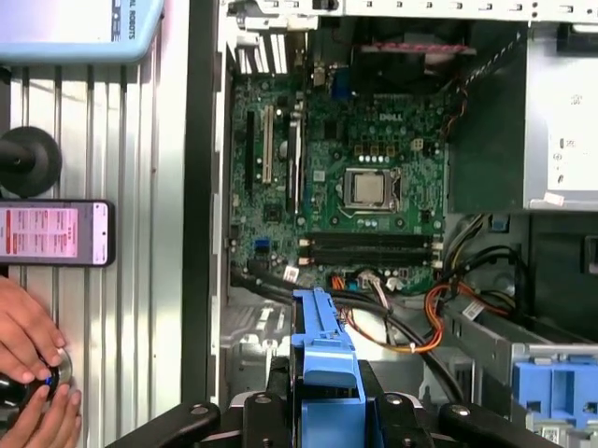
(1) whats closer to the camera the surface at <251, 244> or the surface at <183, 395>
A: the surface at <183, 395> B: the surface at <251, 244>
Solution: A
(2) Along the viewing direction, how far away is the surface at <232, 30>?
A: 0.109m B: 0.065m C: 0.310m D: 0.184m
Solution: C
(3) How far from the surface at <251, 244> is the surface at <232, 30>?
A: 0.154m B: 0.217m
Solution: B
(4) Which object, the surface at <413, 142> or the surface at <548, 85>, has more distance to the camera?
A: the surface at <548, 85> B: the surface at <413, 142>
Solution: B
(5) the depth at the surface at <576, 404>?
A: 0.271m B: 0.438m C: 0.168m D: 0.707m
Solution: A
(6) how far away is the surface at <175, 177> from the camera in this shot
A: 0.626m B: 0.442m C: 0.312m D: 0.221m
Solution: B
